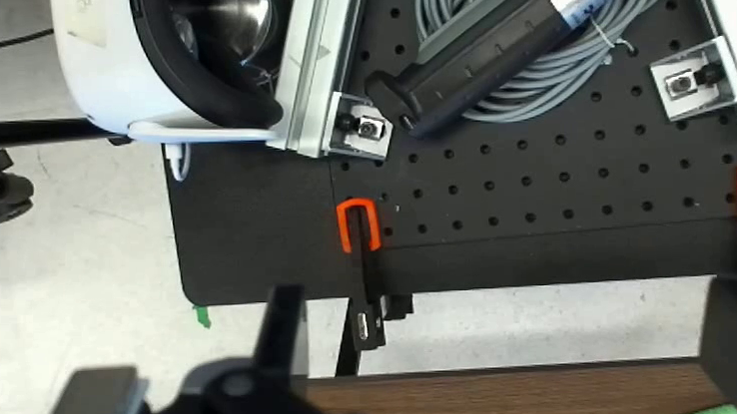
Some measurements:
So which is further, the spot at pixel (450, 216) or the spot at pixel (85, 256)? The spot at pixel (85, 256).
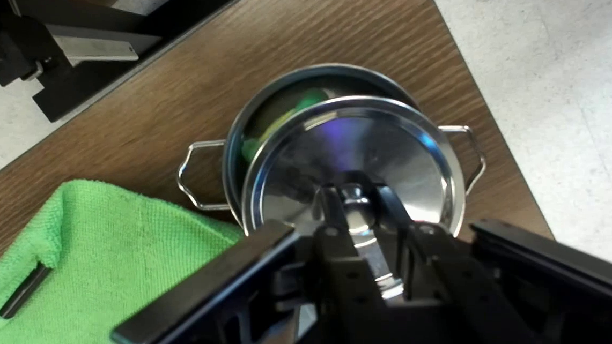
So which is further, the spot at pixel (171, 293) or the spot at pixel (410, 8)? The spot at pixel (410, 8).
